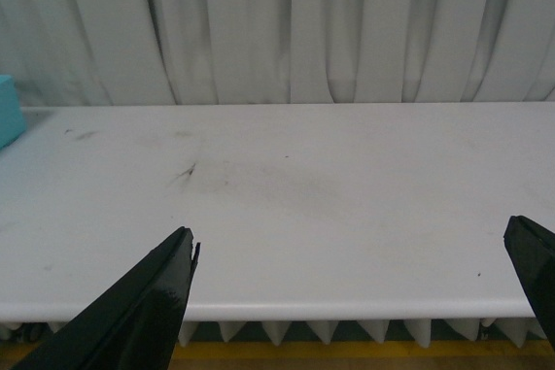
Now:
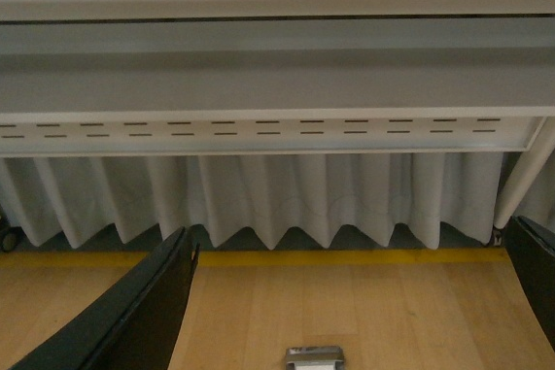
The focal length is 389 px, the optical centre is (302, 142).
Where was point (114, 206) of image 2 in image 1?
hidden
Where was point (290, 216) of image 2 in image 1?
hidden
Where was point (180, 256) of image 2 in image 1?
on the gripper
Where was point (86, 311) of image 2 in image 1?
on the gripper
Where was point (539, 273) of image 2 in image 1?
on the gripper
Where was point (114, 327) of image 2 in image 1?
on the gripper
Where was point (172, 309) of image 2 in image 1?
on the gripper
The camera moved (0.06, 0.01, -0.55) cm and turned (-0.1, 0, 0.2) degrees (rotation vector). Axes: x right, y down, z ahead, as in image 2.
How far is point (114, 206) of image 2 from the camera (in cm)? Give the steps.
In image 1: hidden, so can't triangulate
Estimated depth: about 89.4 cm
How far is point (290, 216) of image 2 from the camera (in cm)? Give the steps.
In image 1: hidden, so can't triangulate
Estimated depth: about 91.3 cm
